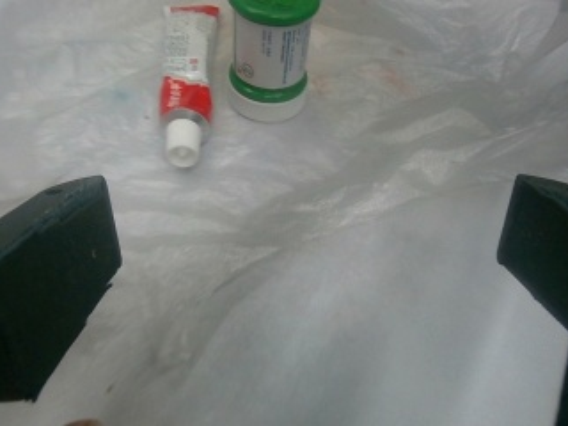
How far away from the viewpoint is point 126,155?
0.569 feet

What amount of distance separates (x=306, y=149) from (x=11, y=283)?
0.14 metres

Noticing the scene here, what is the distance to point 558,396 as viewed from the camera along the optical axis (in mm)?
131

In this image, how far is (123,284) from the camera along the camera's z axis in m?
0.14

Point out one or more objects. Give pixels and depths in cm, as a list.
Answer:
- green bottle (268, 54): 16.6 cm
- tube (185, 87): 17.8 cm

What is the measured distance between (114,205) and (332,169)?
0.10 metres

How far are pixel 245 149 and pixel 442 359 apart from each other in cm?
12.0

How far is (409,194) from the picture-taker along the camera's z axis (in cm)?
17.6

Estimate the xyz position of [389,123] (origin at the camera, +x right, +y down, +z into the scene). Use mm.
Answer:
(55, -47, 201)

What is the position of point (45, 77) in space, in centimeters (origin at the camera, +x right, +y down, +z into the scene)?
(-12.0, -6.9, 19.5)

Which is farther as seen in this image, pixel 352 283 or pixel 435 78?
pixel 435 78

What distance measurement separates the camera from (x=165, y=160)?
0.17 meters

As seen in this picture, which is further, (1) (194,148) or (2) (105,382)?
(1) (194,148)

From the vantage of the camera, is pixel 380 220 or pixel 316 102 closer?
pixel 380 220

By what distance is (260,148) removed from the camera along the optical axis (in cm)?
18.3

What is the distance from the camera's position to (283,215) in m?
0.16

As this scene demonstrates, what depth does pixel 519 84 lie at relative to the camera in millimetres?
216

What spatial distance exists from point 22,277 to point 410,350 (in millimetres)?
122
